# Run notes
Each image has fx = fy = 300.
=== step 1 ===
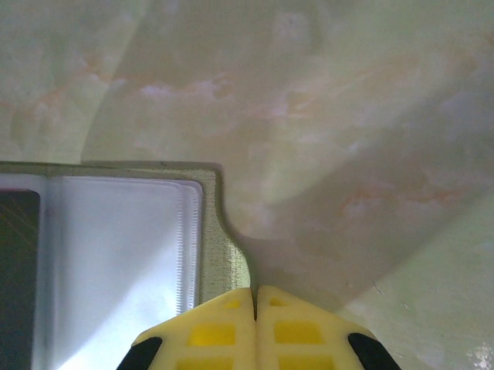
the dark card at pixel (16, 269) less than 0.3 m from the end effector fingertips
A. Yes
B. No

A. Yes

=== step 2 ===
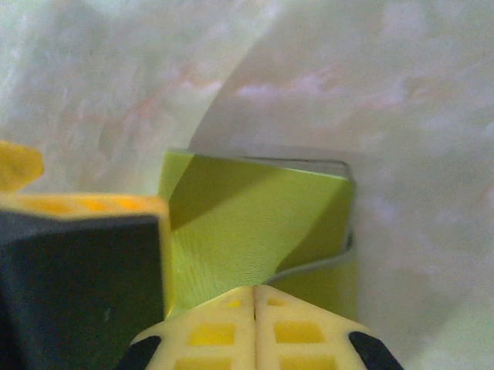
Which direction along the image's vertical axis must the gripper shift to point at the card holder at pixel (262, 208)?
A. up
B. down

A. up

